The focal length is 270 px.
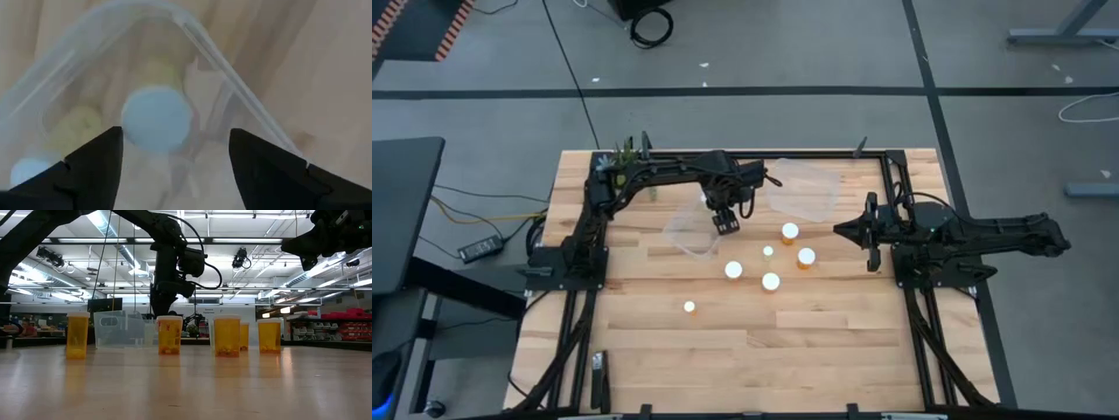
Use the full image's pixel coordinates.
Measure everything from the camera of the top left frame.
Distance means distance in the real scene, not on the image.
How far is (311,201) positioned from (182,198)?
150 mm

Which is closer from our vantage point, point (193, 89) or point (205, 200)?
point (193, 89)

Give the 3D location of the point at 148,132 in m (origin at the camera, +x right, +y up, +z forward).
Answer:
(-0.014, -0.010, 0.102)

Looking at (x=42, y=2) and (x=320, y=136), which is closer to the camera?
(x=42, y=2)

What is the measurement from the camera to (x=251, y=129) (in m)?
0.180

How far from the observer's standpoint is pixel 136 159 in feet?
0.609

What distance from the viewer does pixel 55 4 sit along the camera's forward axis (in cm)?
13.9

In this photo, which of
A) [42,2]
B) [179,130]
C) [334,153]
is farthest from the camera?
[334,153]

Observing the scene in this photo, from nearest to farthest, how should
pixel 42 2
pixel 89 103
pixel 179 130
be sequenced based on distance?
pixel 179 130, pixel 42 2, pixel 89 103

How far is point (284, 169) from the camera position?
0.074 meters

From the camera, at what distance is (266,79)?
6.52 inches

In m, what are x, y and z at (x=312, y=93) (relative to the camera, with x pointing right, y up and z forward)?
(0.075, 0.007, 0.171)

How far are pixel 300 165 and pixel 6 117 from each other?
173mm

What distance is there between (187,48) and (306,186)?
0.105 metres

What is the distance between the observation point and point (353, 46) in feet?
0.526

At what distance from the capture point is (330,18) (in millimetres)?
153

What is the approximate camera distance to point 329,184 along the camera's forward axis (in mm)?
67

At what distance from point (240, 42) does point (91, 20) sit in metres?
0.084

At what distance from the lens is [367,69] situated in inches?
6.56

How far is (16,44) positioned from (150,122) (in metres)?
0.106

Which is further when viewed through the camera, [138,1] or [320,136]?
[320,136]

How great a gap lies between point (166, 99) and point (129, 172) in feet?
0.362

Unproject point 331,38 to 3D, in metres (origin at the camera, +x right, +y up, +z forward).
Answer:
(0.080, 0.037, 0.157)
